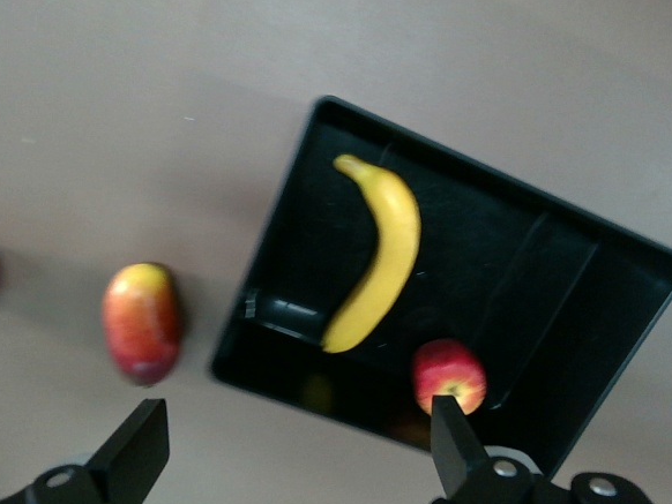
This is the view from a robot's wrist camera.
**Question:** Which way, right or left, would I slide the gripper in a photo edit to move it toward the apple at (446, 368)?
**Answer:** Right.

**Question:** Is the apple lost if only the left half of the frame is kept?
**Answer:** Yes.

